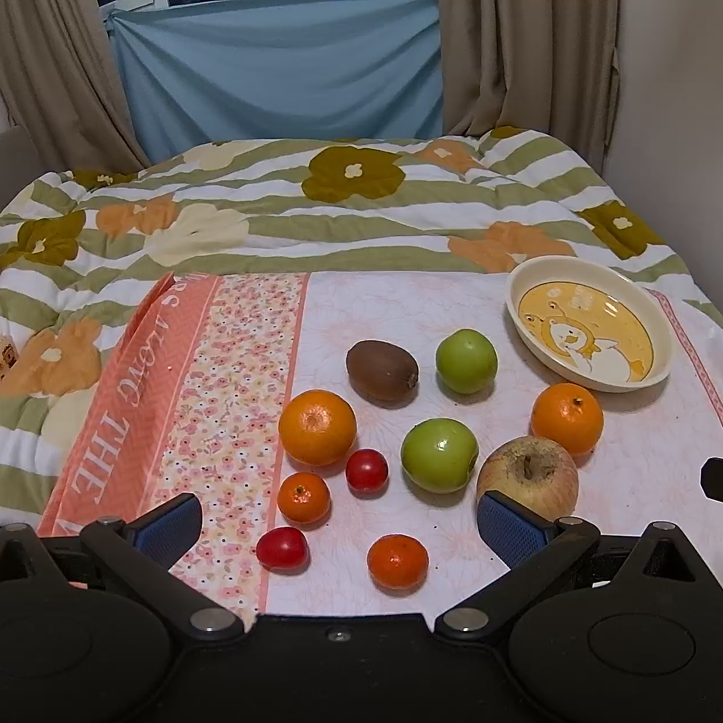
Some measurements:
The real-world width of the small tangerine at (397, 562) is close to 4 cm.
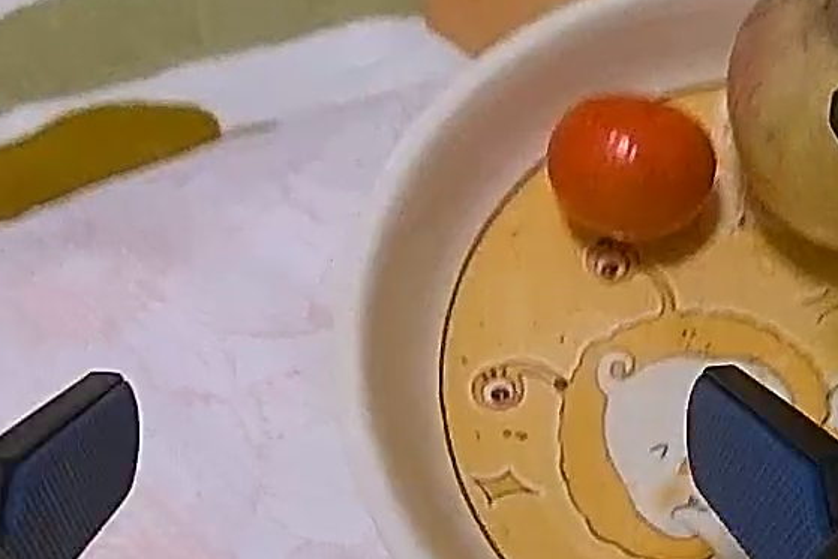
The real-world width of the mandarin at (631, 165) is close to 4 cm.
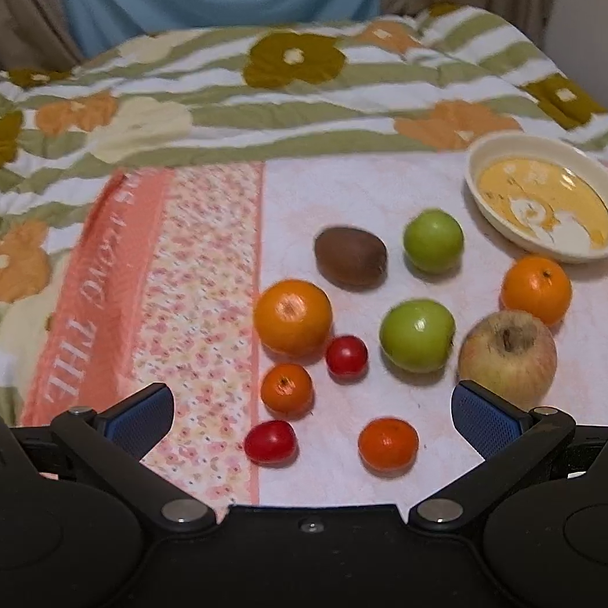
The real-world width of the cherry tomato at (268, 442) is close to 4 cm.
